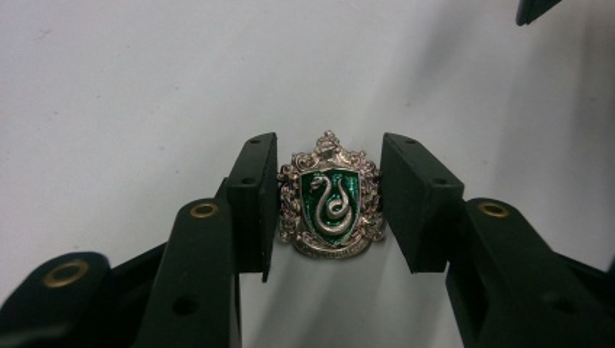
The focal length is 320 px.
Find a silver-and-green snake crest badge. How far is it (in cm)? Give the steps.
Location: (331, 222)
Endpoints: (329, 131), (332, 257)
Apparent size = √((332 − 329)² + (257 − 131)²) = 126 px
True size ≈ 3.8 cm
Depth = focal length × true size / apparent size = 320 × 3.8 / 126 = 9.7 cm
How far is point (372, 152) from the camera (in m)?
0.116
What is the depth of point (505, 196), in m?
0.111
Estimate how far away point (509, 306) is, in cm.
4.7
